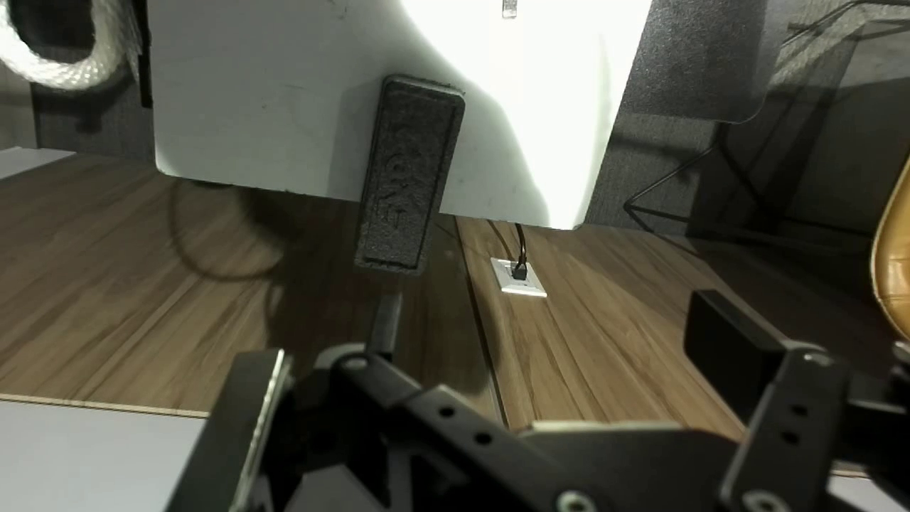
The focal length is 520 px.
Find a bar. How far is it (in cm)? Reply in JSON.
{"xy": [410, 174], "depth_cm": 34.1}
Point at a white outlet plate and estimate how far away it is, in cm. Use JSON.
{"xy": [526, 287], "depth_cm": 99.3}
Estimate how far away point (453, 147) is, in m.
0.33
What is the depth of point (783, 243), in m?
1.49
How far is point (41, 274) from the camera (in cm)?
72.7
